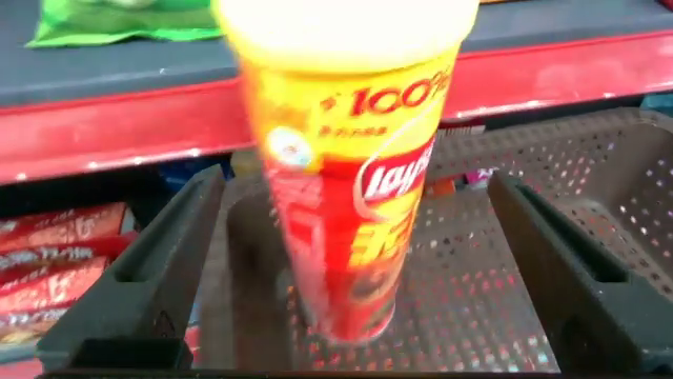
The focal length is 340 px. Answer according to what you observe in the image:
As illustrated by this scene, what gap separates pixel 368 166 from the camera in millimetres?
105

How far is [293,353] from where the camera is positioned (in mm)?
241

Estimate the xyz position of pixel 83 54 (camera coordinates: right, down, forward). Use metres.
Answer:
(-0.149, -0.080, 0.202)

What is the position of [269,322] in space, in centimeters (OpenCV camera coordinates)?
(-4.4, 9.3, 23.6)

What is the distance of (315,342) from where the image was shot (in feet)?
0.808

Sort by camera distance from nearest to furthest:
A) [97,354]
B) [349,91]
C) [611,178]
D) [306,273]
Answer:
1. [97,354]
2. [349,91]
3. [306,273]
4. [611,178]

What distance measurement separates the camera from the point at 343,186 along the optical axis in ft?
0.369

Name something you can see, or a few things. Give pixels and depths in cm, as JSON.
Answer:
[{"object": "can", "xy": [348, 179], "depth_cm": 10.9}]

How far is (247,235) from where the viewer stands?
23.5cm

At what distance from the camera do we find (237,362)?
0.172 meters

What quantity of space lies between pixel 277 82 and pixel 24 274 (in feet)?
1.762

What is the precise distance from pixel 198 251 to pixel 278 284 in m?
0.174

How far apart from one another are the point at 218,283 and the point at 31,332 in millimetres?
452

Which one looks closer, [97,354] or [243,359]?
[97,354]

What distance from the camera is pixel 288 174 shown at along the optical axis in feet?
0.383

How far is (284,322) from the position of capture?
0.819 feet

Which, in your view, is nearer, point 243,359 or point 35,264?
point 243,359

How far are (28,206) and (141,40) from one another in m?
0.478
